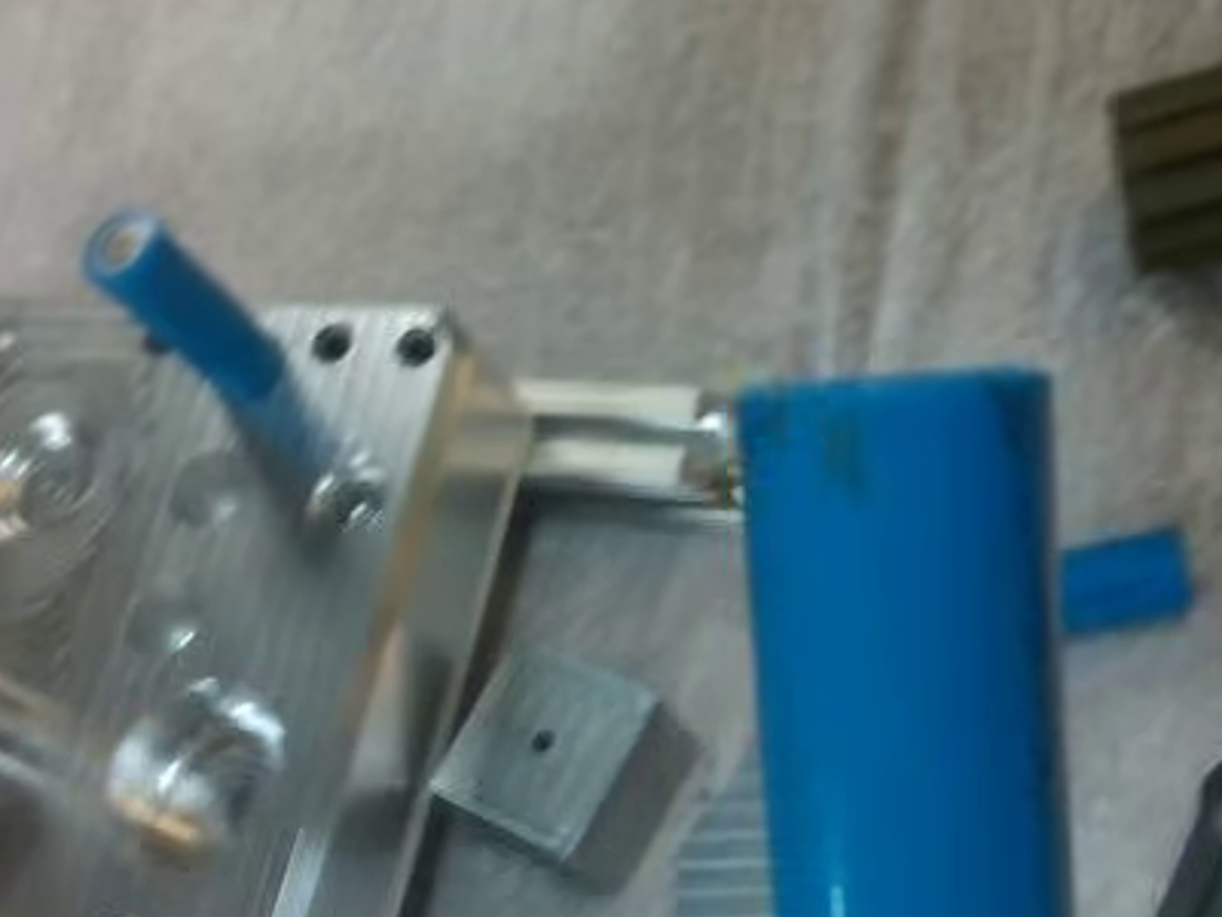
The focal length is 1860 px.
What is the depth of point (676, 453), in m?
0.426
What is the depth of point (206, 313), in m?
0.397
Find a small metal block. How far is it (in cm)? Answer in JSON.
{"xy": [569, 759], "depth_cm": 39.8}
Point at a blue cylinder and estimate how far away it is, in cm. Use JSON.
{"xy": [142, 267], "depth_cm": 38.0}
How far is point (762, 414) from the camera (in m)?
0.086
